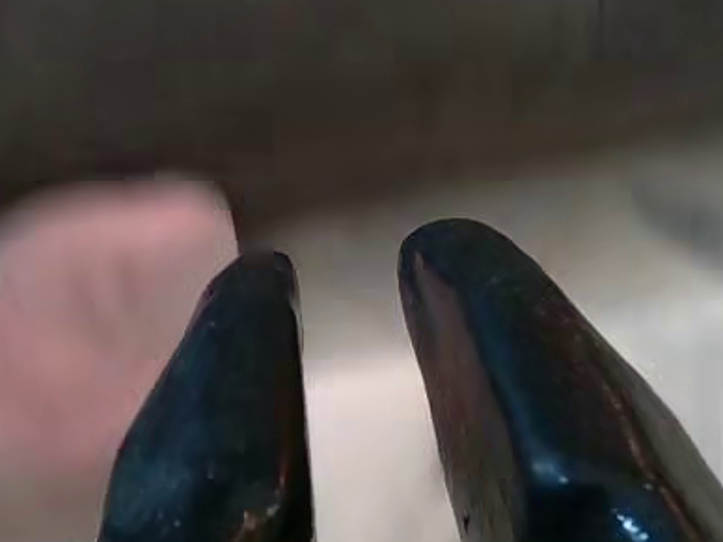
the spot at (712, 406) camera range = 73cm
lens-to-spot at (226, 77) distance = 35cm
depth separation the spot at (429, 267) to the spot at (136, 176) = 30cm
the spot at (483, 30) depth (from camera) = 38cm
nearest to cam (the spot at (123, 185)|the spot at (641, 202)) = the spot at (123, 185)
